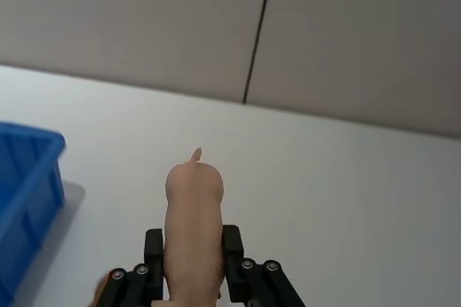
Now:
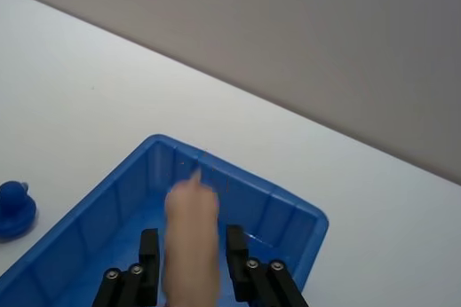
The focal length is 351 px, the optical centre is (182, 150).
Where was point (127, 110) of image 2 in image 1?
out of view
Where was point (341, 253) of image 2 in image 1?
[115, 177]
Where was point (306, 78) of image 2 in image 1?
[69, 40]
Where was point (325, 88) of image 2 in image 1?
[88, 45]
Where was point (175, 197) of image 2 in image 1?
moved
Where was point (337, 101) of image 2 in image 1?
[103, 54]
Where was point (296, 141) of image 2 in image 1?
[74, 99]
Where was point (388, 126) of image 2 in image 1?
[150, 65]
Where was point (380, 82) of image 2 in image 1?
[126, 25]
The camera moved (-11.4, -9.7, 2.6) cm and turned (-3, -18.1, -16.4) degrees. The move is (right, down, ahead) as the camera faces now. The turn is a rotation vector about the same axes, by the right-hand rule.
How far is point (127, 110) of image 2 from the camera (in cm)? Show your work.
Same point in image 1: out of view, so can't triangulate
Estimated depth ≈ 47.8 cm
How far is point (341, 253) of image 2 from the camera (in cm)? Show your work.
Same point in image 1: (115, 177)
Lens distortion: small
With the camera's turn undone = (115, 177) rotated by (3, 18.1, 16.4) degrees = (223, 154)
Disparity in x = 223 − 341 = -118 px
Pixels from centre = 223 − 182 = 41 px
Depth = (focal length × move right − pixels from centre × move ahead) ÷ disparity = (351 × (-11.4) − 41 × 2.6) ÷ (-118) = (-4001.4 − 106.6) ÷ (-118) = -4108 ÷ (-118) = 34.8 cm
